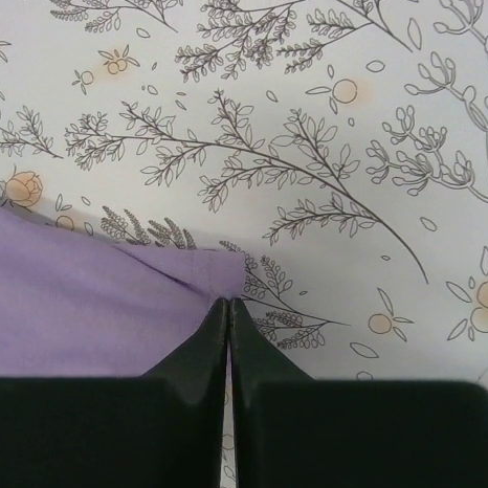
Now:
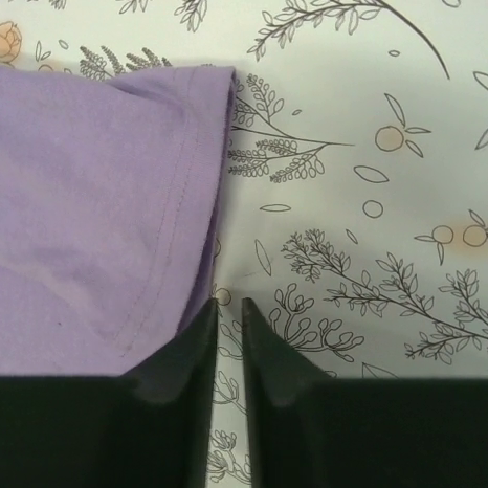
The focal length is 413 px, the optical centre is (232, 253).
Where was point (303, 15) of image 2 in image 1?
[312, 215]
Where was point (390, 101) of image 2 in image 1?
[381, 294]
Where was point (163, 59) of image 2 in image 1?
[184, 230]
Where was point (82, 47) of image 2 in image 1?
[104, 207]
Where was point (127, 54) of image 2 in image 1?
[149, 221]
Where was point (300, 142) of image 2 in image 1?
[304, 318]
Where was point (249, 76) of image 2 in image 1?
[263, 257]
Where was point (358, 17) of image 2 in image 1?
[358, 225]
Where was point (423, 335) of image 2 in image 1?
hidden
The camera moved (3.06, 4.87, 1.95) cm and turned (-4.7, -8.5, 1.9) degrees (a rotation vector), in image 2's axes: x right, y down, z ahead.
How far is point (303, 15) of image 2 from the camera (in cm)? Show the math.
Same point in image 1: (312, 215)
Lens distortion: small
With the camera's turn undone = (312, 215) rotated by (4.7, 8.5, -1.9) degrees = (377, 174)
Disparity in y = 174 - 15 = 159 px
Pixels from centre = 174 - 253 = -79 px
Depth = (focal length × move down - pixels from centre × move ahead) / disparity = (413 × 4.87 - (-79) × 1.95) / 159 = (2011.31 - (-154.05)) / 159 = 2165.36 / 159 = 13.6 cm
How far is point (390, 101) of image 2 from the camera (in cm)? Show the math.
Same point in image 1: (381, 294)
Lens distortion: small
With the camera's turn undone = (381, 294) rotated by (4.7, 8.5, -1.9) degrees = (455, 255)
Disparity in y = 255 - 101 = 154 px
Pixels from centre = 255 - 253 = 2 px
Depth = (focal length × move down - pixels from centre × move ahead) / disparity = (413 × 4.87 - 2 × 1.95) / 154 = (2011.31 - 3.9) / 154 = 2007.41 / 154 = 13.0 cm
